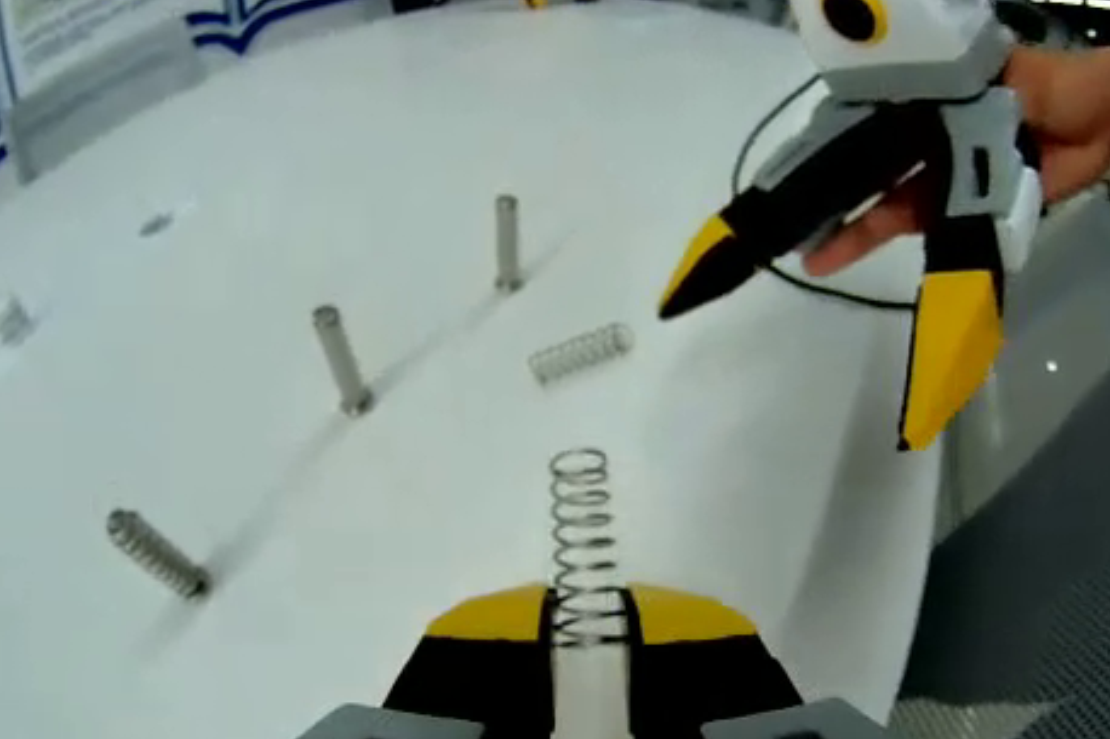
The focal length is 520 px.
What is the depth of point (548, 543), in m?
0.192
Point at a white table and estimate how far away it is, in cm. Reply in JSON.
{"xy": [279, 144], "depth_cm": 45.2}
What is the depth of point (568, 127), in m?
0.484
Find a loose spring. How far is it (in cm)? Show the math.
Pixel: (580, 352)
Opposite edges: (533, 372), (632, 332)
Size in pixels = √((632 − 533)² + (372 − 332)²) = 107 px
Physical size ≈ 5.5 cm
Depth = focal length × physical size ÷ size in pixels = 520 × 5.5 ÷ 107 = 26.7 cm
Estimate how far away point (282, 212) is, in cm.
35.4
